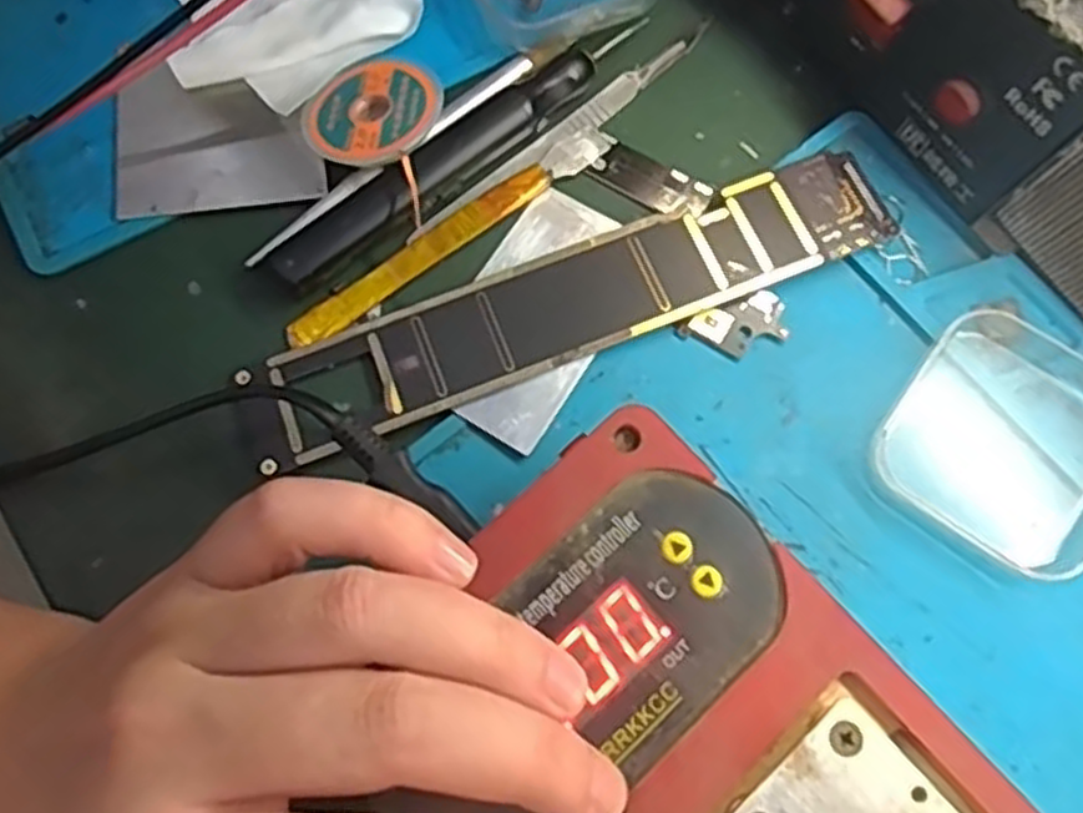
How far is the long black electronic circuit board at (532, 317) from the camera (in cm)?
28.2
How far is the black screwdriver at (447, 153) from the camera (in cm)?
29.4
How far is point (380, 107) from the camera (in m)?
0.291
